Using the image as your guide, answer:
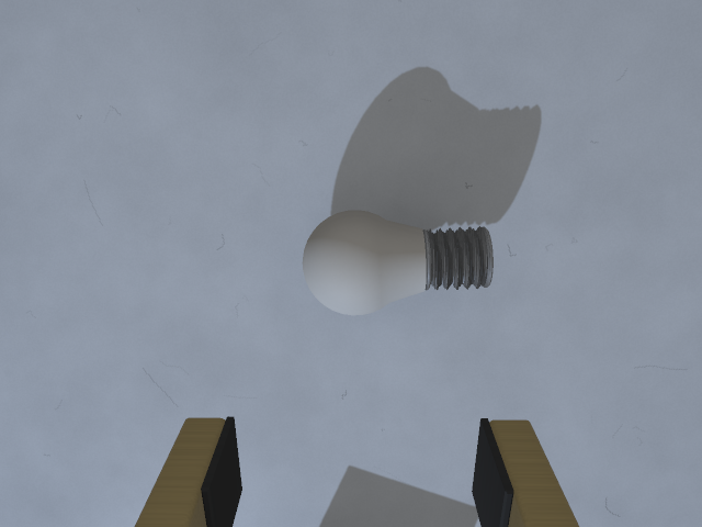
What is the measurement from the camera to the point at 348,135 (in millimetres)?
219

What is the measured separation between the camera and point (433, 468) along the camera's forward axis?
246mm

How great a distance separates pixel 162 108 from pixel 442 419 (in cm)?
19.4

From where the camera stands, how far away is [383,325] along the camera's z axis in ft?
0.767

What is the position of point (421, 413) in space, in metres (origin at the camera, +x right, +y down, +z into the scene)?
(0.034, 0.072, 0.241)

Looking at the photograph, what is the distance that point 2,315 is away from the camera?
24.1 centimetres

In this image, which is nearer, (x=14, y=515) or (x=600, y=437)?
(x=600, y=437)

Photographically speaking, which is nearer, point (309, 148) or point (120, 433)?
point (309, 148)

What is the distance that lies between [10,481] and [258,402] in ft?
0.455

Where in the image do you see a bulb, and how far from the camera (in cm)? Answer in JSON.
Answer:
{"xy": [389, 260], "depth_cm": 18.9}

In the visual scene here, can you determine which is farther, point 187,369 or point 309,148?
point 187,369

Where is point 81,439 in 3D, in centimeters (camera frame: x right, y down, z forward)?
(-13.6, 8.9, 25.1)

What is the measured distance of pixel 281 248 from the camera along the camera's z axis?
0.753ft

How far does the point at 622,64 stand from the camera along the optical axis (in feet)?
0.686

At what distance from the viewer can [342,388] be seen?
24.0 cm

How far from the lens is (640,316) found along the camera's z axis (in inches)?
8.97

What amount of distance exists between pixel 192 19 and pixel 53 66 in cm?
6.6

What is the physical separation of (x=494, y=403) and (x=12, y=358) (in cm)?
23.6
